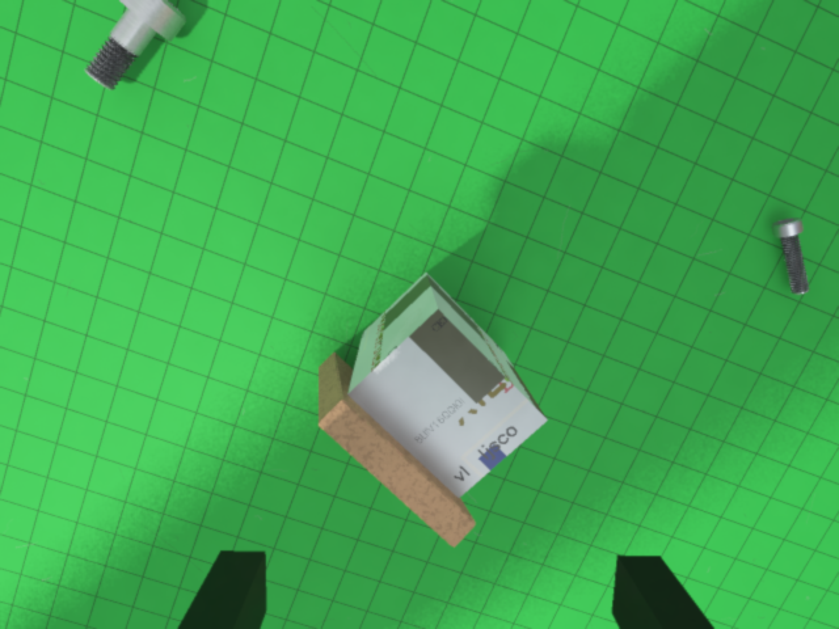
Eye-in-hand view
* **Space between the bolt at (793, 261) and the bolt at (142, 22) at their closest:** 21cm
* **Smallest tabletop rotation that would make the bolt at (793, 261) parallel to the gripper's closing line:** 68 degrees
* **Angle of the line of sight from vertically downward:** 13 degrees
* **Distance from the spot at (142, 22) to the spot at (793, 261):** 24cm
